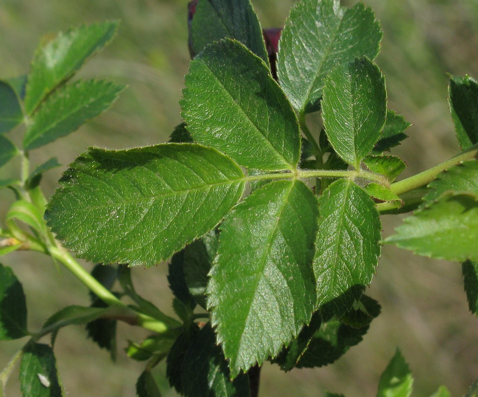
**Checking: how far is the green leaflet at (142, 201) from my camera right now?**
Close to 10 cm.

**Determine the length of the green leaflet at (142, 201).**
Maybe 3 cm.

